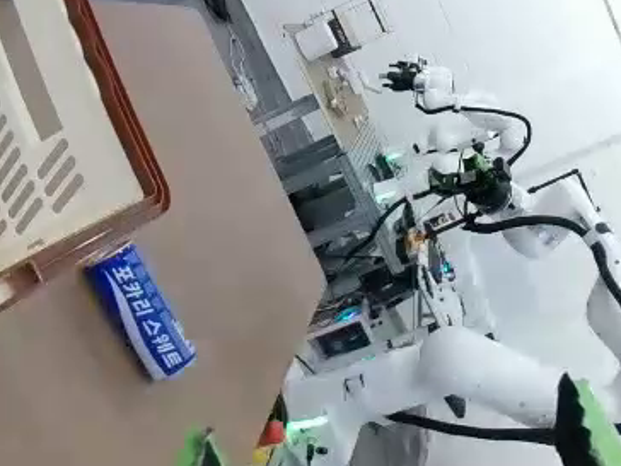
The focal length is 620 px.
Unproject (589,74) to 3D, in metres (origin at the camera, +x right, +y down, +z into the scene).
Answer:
(1.912, -1.107, 3.875)

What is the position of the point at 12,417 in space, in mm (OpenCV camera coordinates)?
(-228, 138, 419)

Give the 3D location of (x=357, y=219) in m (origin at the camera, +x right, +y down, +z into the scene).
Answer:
(0.206, -0.060, 2.720)

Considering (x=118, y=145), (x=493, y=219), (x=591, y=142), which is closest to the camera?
(x=118, y=145)

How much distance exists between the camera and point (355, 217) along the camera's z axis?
2728 mm

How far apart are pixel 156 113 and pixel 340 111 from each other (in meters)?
1.976

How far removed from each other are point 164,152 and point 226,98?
0.311 m

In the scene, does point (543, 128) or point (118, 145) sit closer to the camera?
point (118, 145)

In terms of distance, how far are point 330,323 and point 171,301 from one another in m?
2.417

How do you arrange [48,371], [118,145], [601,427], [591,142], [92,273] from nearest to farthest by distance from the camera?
[601,427] → [118,145] → [48,371] → [92,273] → [591,142]

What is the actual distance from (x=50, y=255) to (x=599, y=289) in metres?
1.016

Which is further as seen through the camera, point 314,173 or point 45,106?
point 314,173

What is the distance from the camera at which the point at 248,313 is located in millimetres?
857

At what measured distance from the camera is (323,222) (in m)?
2.923

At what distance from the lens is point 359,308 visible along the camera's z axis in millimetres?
2999

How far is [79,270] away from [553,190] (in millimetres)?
921

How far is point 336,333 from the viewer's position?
3080 millimetres

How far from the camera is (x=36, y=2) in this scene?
0.329 m

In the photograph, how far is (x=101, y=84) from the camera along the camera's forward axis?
1.101 feet

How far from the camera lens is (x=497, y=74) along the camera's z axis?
4041 mm

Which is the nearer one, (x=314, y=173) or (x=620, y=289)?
(x=620, y=289)

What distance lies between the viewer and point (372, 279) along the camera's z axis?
9.428ft

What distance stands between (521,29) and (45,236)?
4108 mm
